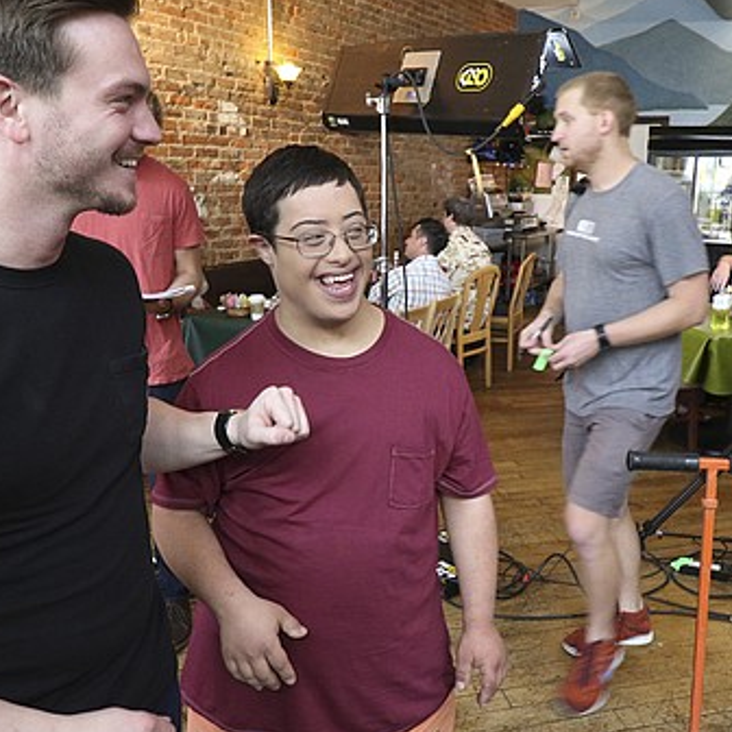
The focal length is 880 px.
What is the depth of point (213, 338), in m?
4.17
